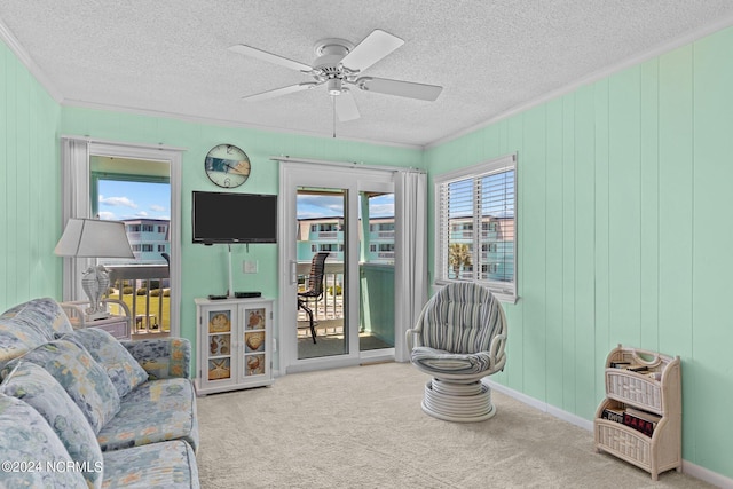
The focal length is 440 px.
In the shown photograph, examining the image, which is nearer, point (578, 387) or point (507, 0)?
point (507, 0)

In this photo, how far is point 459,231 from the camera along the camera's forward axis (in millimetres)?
4641

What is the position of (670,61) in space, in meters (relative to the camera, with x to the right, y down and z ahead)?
(1.80, -1.09, 2.59)

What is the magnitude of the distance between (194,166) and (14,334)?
252cm

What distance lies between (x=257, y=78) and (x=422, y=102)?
136cm

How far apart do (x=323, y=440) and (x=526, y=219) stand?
7.75ft

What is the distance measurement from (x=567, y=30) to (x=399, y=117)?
6.07ft

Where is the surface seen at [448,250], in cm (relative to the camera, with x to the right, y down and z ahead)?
(91, 6, 485)

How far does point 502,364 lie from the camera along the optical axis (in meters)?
3.31

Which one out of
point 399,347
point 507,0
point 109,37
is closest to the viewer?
point 507,0

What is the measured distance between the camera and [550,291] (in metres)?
3.44

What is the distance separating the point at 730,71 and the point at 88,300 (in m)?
4.59

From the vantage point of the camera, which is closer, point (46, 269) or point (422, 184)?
point (46, 269)

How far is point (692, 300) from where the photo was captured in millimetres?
2473

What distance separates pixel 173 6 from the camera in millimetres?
2211

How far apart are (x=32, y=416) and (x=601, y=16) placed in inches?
115

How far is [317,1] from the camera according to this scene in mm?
2133

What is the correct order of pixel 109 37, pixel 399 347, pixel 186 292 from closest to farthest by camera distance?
pixel 109 37, pixel 186 292, pixel 399 347

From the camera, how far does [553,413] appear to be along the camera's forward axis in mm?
3359

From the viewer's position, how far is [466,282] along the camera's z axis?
4141 millimetres

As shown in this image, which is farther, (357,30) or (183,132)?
(183,132)

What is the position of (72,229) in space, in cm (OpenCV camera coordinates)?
(-214, -11, 318)

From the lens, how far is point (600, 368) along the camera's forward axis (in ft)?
9.87
